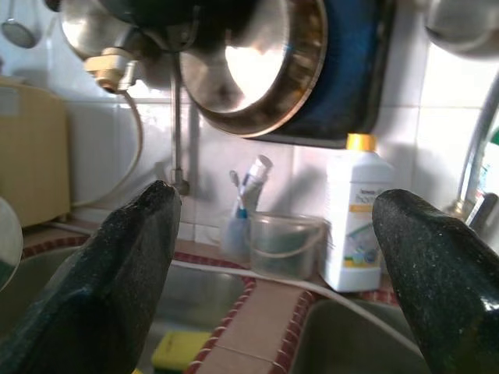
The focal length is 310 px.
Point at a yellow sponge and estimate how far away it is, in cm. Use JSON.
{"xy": [179, 347], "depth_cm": 51.3}
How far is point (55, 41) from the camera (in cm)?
70.3
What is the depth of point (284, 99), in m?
0.473
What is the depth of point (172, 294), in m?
0.561
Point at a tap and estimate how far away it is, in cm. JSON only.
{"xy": [465, 208], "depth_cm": 44.5}
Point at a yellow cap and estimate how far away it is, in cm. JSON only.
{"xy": [357, 142], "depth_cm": 45.1}
